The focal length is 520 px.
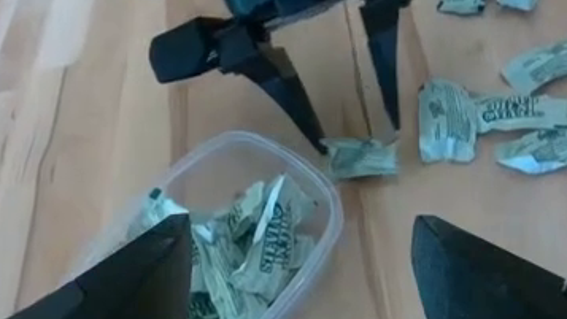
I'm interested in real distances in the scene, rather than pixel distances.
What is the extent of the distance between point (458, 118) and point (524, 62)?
5.9 cm

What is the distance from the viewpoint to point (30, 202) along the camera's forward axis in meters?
0.341

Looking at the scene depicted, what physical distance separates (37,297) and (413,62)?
27.6 centimetres

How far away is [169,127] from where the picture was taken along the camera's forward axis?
0.351m

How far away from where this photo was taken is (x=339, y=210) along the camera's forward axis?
0.895ft

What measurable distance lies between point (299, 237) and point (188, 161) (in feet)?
0.322

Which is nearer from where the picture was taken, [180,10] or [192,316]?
[192,316]

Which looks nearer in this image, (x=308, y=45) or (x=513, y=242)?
(x=513, y=242)

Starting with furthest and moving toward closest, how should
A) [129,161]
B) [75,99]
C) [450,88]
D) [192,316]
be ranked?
[75,99] > [129,161] > [450,88] > [192,316]

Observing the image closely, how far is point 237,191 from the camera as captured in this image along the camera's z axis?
0.312m

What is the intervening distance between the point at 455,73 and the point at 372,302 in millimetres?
154

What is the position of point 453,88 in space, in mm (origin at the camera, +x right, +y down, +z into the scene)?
(101, -43, 313)

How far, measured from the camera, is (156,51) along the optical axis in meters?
0.290

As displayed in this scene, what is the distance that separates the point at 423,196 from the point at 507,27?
13.5 centimetres

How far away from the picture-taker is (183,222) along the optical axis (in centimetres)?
10.1

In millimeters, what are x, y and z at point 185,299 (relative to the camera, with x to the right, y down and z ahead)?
(-19, 26, 97)

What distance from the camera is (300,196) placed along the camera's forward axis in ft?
0.900

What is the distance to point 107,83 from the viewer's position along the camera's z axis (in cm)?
38.8

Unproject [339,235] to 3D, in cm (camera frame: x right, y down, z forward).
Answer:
(2.9, 4.1, 27.9)

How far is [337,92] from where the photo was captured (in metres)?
0.337

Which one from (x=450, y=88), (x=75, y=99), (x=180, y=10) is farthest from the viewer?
(x=180, y=10)

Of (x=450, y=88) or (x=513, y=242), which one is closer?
(x=513, y=242)

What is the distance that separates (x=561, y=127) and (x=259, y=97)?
180 mm
